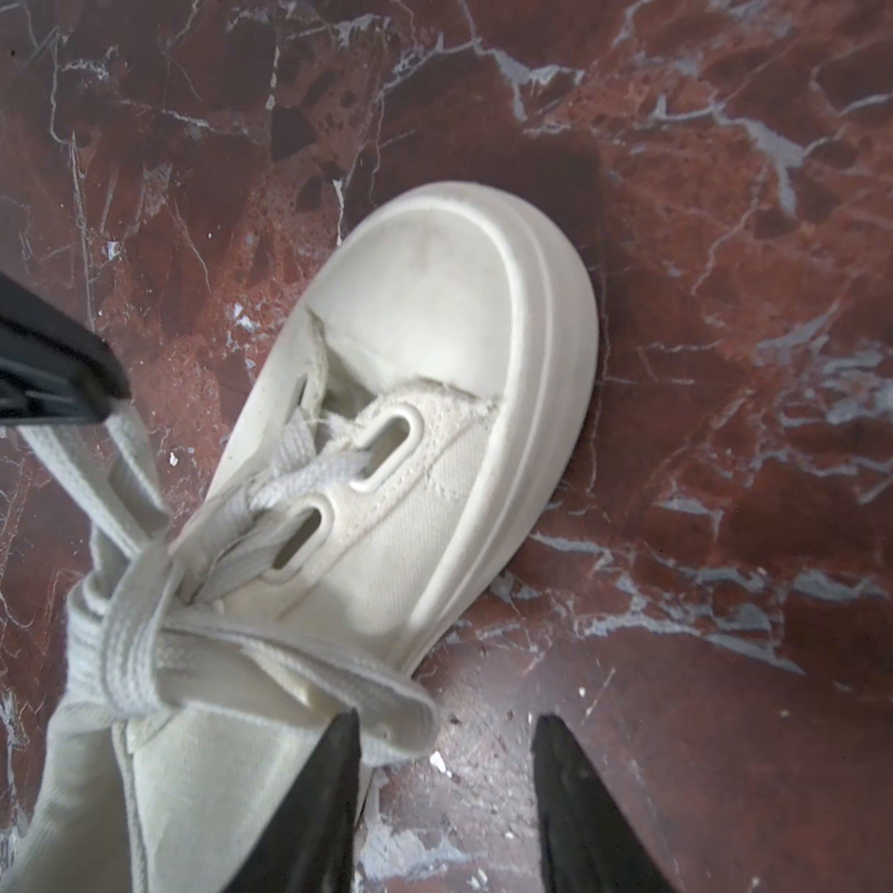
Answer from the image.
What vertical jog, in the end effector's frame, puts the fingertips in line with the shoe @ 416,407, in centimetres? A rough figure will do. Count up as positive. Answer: 4
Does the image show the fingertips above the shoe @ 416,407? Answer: nope
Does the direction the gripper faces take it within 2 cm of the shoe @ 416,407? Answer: nope
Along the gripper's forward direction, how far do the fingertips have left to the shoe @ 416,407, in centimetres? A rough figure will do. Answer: 5
